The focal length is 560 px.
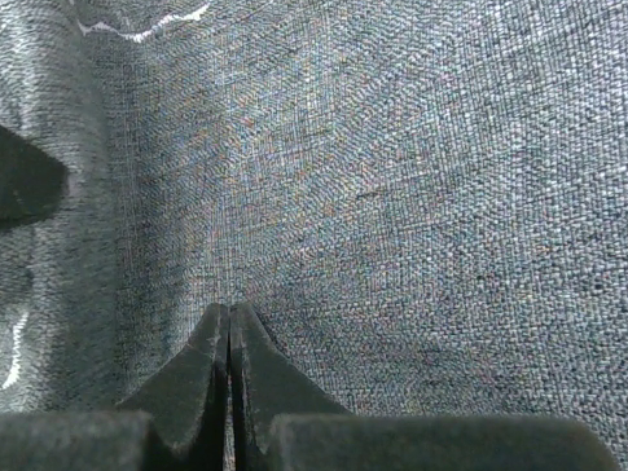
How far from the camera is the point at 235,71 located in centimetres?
16.3

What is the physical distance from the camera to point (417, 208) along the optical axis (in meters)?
0.14

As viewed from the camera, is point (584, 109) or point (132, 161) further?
point (132, 161)

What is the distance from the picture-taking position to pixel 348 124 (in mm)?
146

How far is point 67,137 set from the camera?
130 mm

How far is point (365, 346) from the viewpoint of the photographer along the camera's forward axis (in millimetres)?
140

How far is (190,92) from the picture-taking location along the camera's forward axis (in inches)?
6.63

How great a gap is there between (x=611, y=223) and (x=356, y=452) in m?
0.10

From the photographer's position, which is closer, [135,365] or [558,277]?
[558,277]

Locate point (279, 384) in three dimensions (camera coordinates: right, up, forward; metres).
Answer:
(-0.006, -0.024, 0.089)

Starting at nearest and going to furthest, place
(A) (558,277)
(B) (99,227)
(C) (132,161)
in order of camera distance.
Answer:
(A) (558,277) < (B) (99,227) < (C) (132,161)

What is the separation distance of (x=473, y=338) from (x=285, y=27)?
0.09 m

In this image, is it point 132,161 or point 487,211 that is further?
point 132,161

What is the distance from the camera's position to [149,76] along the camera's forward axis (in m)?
0.17

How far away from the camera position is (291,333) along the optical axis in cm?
14.9

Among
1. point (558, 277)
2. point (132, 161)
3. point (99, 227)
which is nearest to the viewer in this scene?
point (558, 277)

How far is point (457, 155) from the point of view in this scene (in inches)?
5.18

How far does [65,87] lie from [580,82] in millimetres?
113

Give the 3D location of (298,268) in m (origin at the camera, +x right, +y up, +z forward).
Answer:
(-0.004, -0.009, 0.149)

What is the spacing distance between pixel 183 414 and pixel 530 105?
0.312ft

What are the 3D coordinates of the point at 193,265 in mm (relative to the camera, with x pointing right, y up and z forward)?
(-36, -9, 162)

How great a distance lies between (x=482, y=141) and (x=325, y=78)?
4.4 cm

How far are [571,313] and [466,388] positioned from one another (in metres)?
0.03
